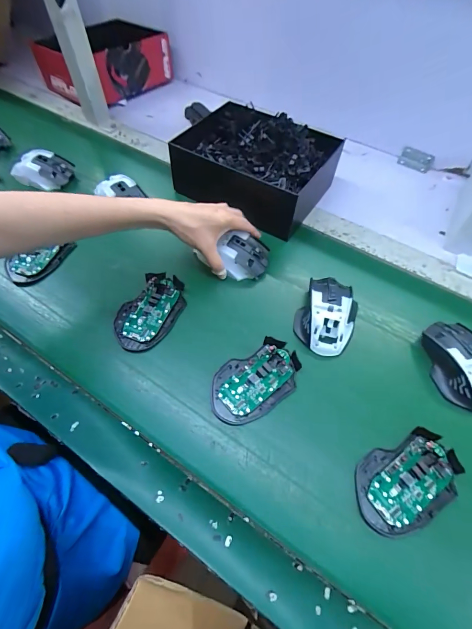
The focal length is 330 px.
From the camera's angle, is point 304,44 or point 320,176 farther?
point 304,44

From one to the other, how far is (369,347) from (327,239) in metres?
0.191

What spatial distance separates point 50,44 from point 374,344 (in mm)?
914

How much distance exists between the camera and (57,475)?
0.410 meters

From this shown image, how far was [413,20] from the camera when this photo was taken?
2.222ft

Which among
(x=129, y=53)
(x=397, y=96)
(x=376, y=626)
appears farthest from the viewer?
(x=397, y=96)

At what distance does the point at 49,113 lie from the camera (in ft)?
2.512

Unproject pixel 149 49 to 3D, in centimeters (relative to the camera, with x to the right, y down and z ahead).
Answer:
(-20.5, -62.8, 77.1)

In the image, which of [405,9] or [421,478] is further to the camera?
[405,9]

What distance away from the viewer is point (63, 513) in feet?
1.246

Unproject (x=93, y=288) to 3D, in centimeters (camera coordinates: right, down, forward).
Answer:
(-21.3, -3.9, 48.4)

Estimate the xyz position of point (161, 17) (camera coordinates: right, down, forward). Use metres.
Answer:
(-0.230, -0.916, 1.004)

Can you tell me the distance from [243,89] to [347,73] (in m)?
0.435

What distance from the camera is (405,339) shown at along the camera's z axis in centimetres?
43.5

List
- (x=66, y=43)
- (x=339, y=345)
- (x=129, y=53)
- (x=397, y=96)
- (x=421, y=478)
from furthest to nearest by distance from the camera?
1. (x=397, y=96)
2. (x=129, y=53)
3. (x=66, y=43)
4. (x=339, y=345)
5. (x=421, y=478)

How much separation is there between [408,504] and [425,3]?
86.8cm

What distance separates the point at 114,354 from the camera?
1.484 ft

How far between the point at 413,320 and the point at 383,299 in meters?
0.048

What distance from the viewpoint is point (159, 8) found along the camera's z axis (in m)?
0.975

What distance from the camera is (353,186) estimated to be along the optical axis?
622mm

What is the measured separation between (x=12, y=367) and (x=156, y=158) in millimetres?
478

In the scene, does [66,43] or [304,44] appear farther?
[304,44]

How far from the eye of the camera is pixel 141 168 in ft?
2.135
